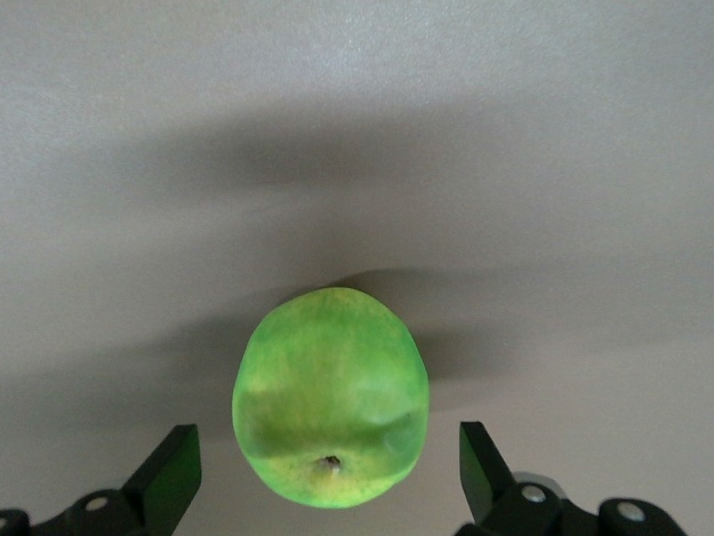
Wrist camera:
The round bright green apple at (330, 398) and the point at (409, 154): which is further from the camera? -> the point at (409, 154)
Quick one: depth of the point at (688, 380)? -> approximately 0.215 meters
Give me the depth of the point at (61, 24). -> approximately 0.165 meters
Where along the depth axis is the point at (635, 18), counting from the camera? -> approximately 0.158 meters
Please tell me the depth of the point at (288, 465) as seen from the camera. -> approximately 0.155 meters
